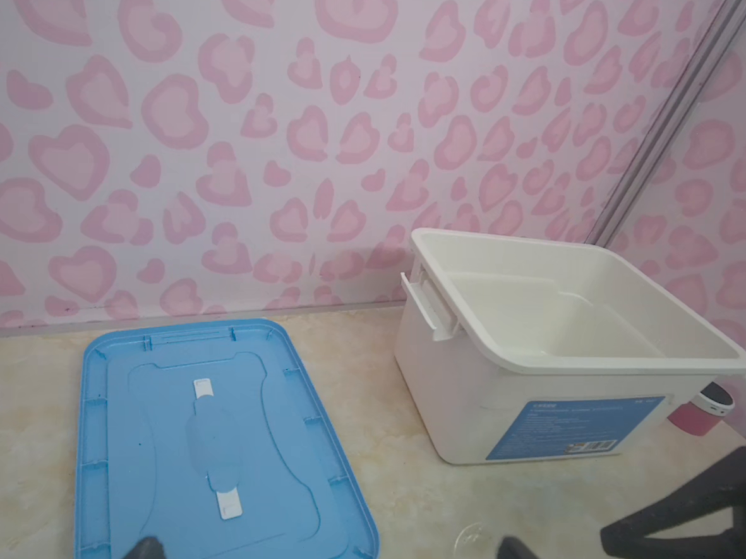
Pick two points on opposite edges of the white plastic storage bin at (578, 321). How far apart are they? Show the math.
Real size: about 28.1 cm
Edge pixels: (562, 457), (584, 244)
Size in pixels = sqrt((584 - 562)^2 + (457 - 244)^2) = 214 px
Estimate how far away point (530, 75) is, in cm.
60.2
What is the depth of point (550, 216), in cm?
78.0
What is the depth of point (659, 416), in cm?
49.0
